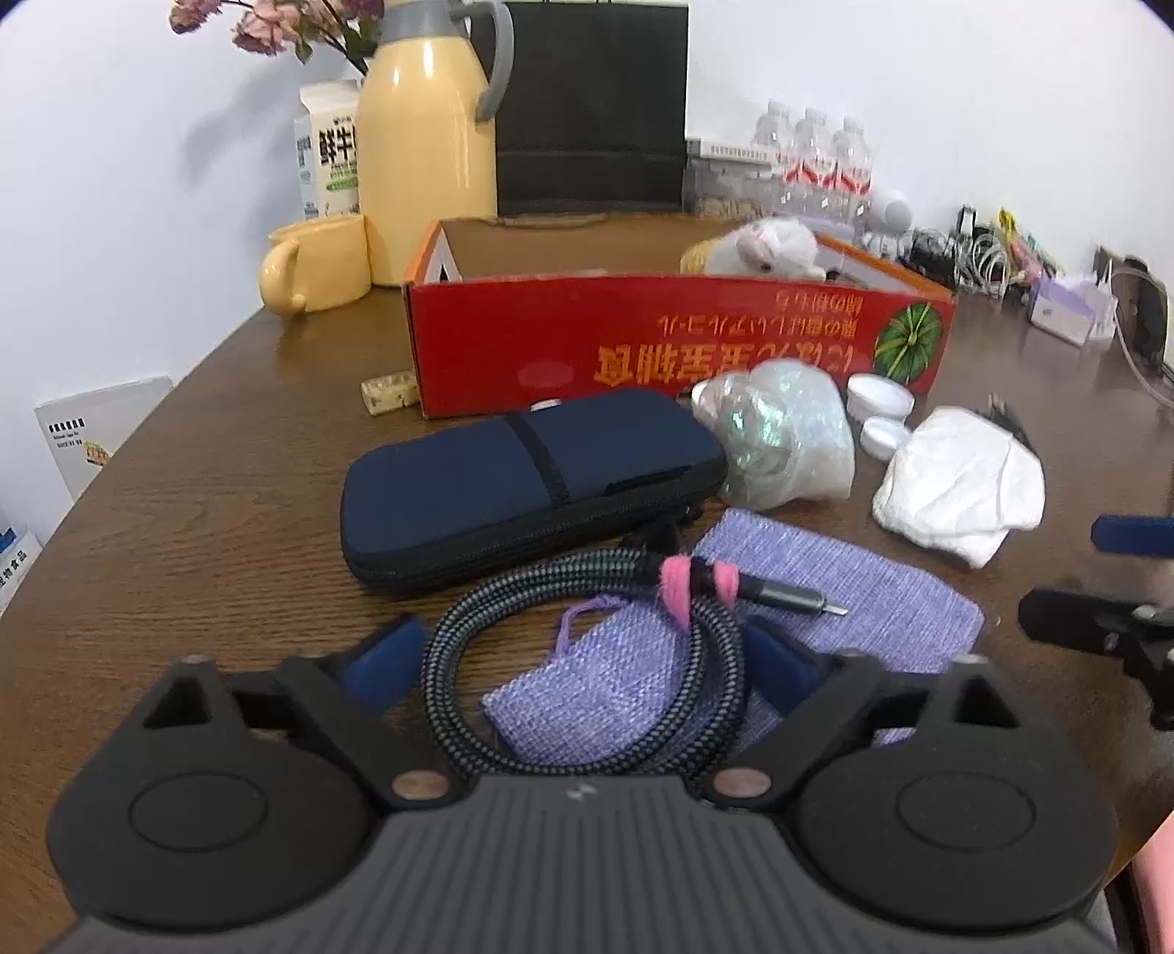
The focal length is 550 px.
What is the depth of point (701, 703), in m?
0.128
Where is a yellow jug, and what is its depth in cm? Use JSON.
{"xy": [425, 139], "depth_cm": 40.4}
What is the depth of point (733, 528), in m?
0.179
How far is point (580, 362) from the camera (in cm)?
26.2
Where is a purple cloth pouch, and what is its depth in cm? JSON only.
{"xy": [883, 603], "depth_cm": 15.7}
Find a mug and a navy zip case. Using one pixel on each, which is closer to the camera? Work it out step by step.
Mug: pixel (315, 264), depth ≈ 41.6 cm
Navy zip case: pixel (528, 477), depth ≈ 17.8 cm
Compare the depths: 17.8 < 41.6
Answer: navy zip case
